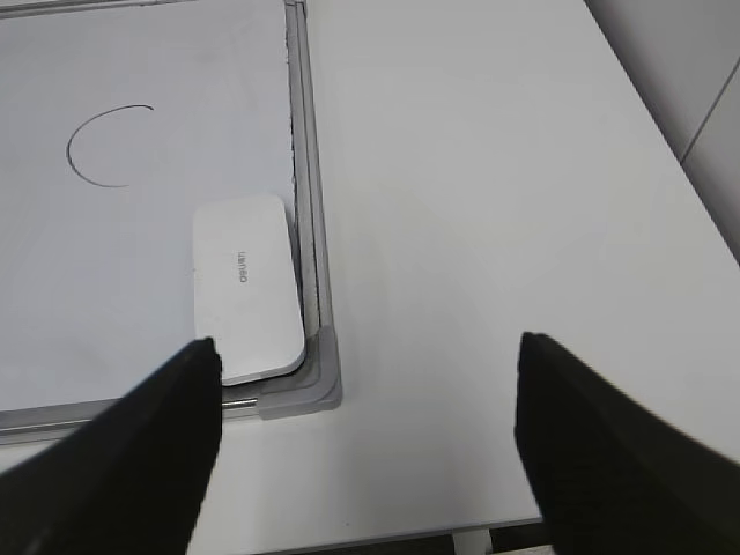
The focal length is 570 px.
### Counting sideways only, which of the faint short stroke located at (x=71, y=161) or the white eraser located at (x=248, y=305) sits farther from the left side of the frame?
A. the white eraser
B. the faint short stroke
A

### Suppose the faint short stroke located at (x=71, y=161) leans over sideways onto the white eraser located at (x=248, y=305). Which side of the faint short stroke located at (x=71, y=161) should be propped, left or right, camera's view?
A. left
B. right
B

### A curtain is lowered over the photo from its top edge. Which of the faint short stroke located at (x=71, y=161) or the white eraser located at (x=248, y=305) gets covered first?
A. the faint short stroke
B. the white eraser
A

